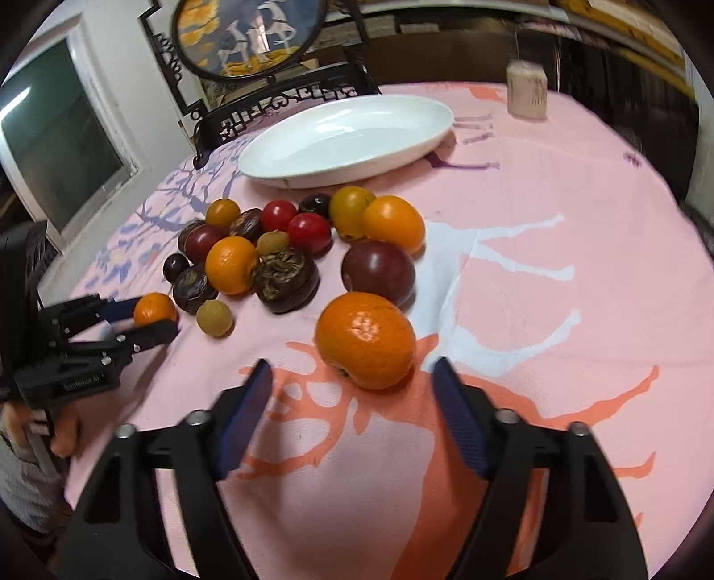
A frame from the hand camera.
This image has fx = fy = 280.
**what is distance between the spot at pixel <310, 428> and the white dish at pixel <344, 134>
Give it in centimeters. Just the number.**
34.2

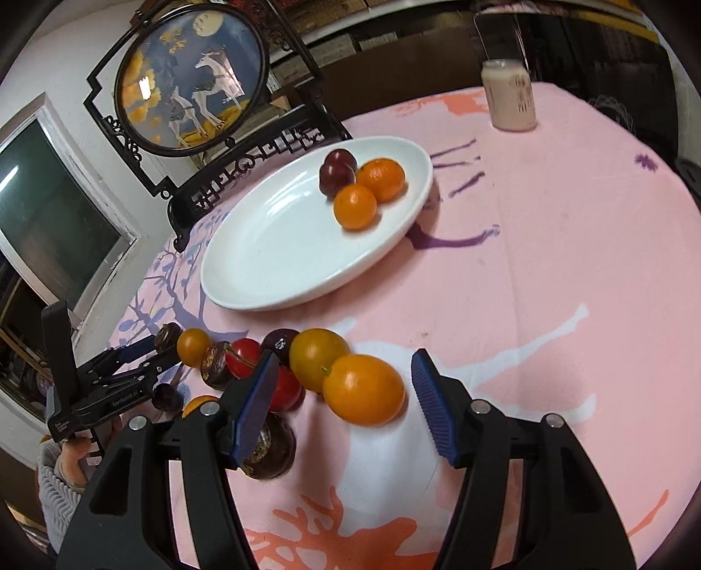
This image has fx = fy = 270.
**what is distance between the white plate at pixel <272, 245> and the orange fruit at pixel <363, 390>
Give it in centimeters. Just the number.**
20.6

